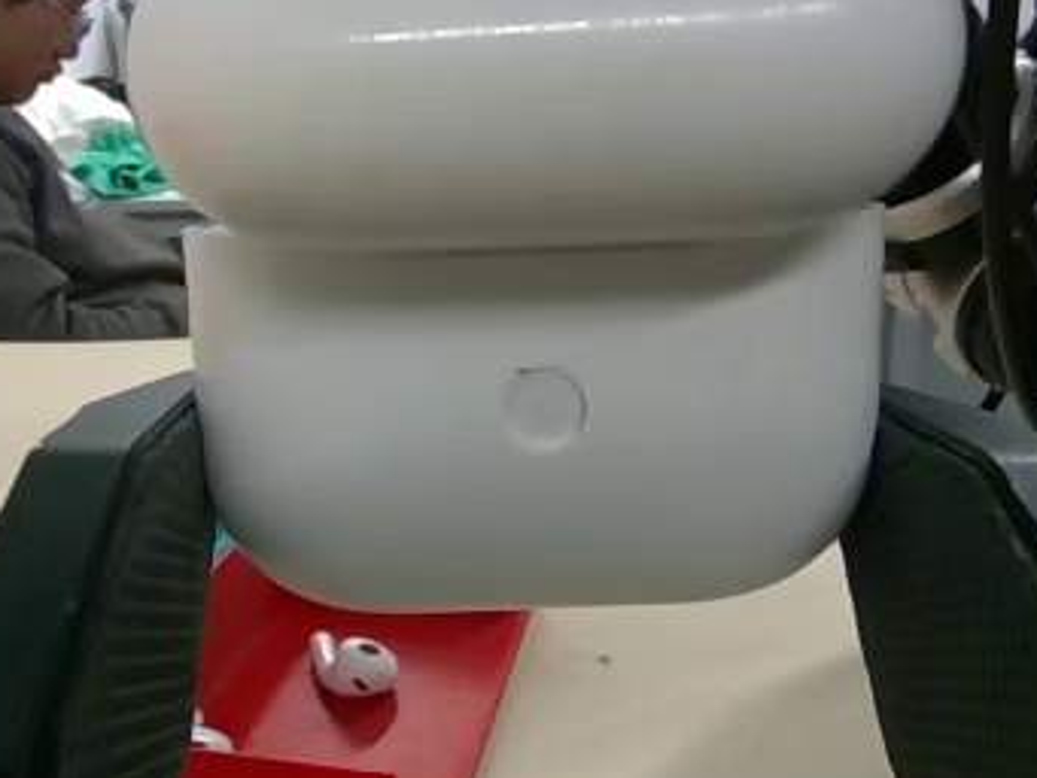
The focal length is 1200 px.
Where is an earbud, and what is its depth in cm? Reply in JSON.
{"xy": [357, 670], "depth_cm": 31.5}
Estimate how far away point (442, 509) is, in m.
0.087
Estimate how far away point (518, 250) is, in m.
0.082
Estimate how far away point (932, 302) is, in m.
0.353
